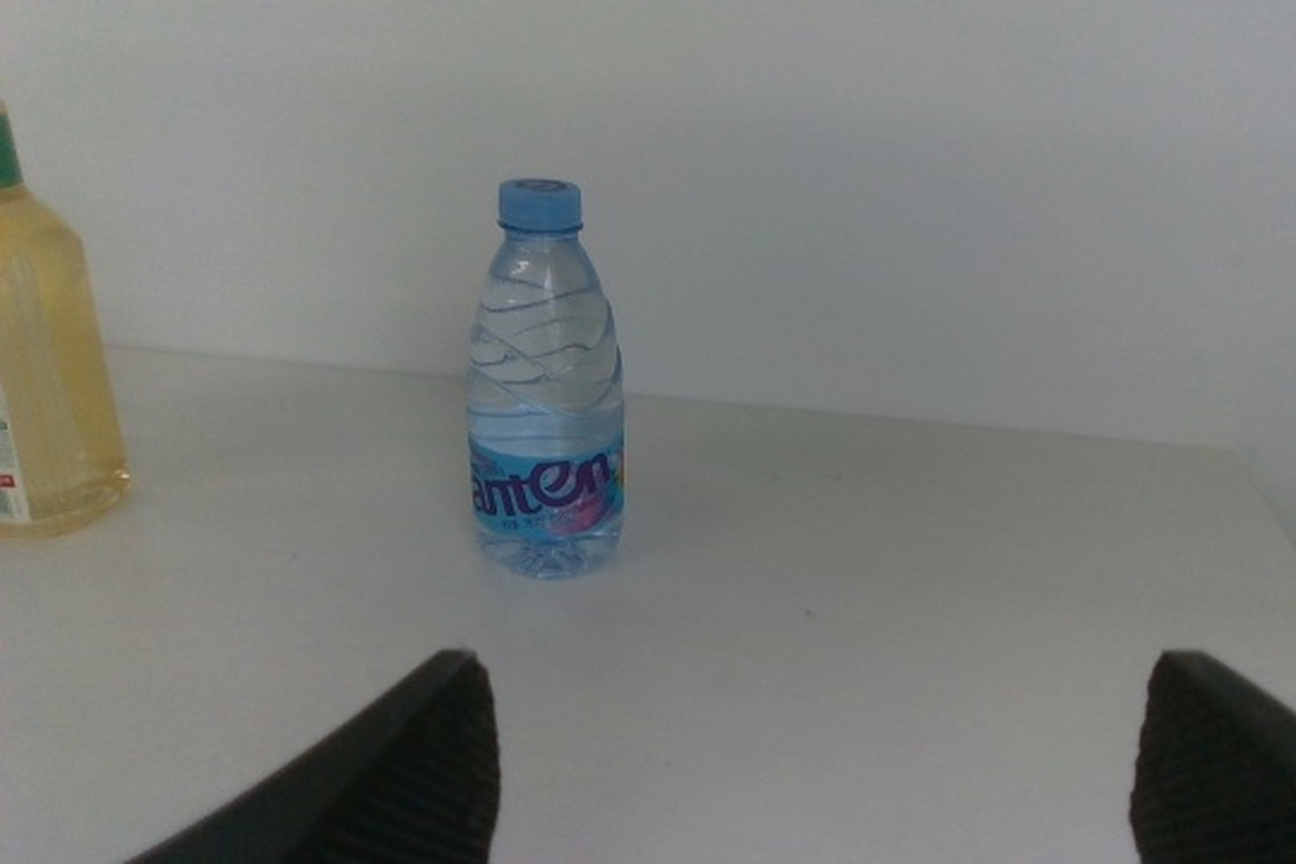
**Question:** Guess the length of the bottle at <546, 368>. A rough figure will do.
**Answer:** 17 centimetres

